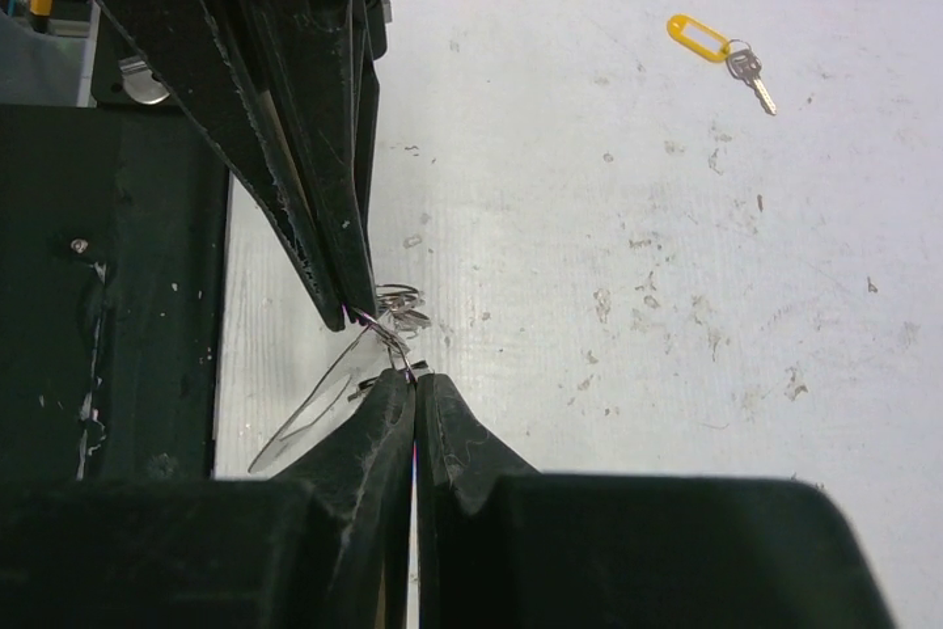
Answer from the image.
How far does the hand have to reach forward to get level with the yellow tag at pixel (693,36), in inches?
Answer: Estimated 13.2 in.
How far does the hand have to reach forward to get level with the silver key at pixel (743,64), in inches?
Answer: Estimated 12.5 in.
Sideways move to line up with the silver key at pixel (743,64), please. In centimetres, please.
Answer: Around 23.4 cm to the right.
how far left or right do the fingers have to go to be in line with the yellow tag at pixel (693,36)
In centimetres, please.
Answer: 19.8 cm to the right, roughly.
